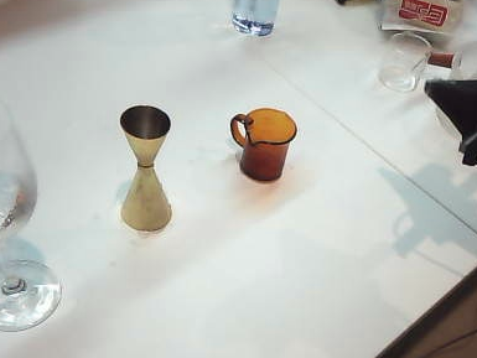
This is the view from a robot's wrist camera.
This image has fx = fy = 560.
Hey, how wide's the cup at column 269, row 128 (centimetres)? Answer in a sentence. Measured across, the cup at column 269, row 128 comes to 6 centimetres.
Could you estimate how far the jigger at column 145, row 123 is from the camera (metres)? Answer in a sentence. The depth of the jigger at column 145, row 123 is 0.50 metres.
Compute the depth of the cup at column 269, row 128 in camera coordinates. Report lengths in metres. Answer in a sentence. From where the picture was taken, the cup at column 269, row 128 is about 0.63 metres away.
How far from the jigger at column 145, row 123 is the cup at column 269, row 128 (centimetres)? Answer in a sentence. The straight-line distance between the cup at column 269, row 128 and the jigger at column 145, row 123 is 17 centimetres.
